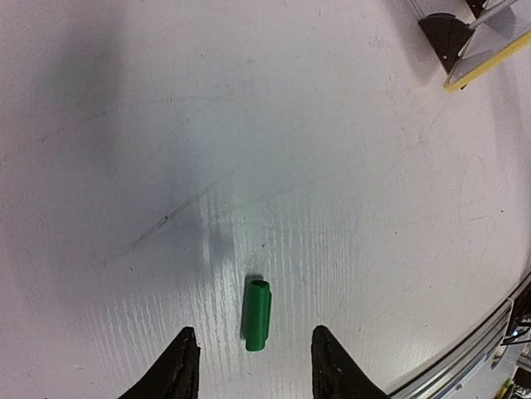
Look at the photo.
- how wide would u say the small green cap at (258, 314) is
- approx. 1.3 centimeters
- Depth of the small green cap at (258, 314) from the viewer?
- approx. 14.6 centimeters
